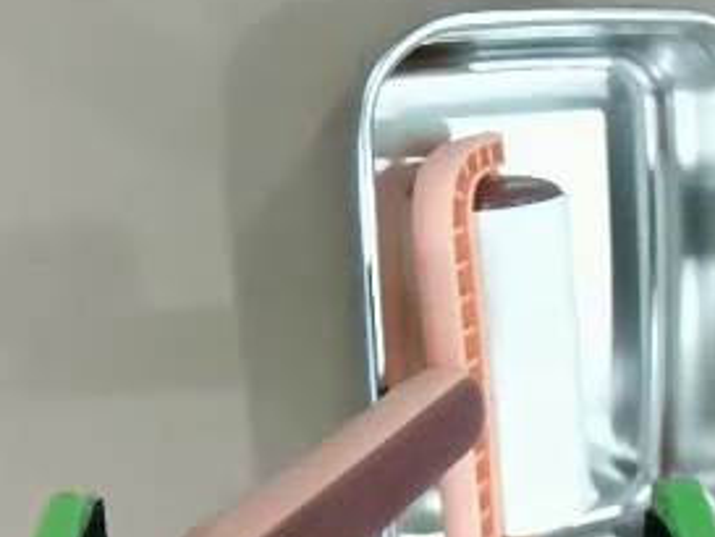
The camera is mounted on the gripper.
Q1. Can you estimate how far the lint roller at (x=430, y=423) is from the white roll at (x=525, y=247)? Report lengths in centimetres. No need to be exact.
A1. 7 centimetres.

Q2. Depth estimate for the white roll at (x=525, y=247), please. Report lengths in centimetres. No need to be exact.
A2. 26 centimetres.

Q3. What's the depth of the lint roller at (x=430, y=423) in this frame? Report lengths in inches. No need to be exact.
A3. 9 inches.

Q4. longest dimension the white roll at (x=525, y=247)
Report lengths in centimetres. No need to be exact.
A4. 11 centimetres.

